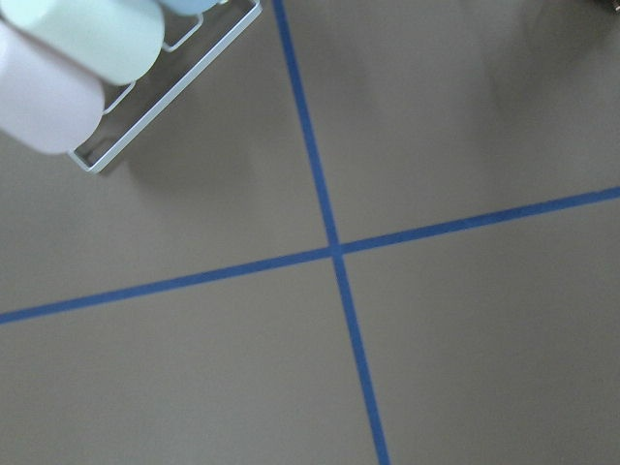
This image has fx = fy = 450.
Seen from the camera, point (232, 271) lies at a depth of 16.3 inches.
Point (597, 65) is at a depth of 15.4 inches.
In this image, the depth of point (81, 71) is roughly 12.3 inches.
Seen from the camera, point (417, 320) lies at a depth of 15.8 inches.
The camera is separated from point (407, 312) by 15.8 inches.
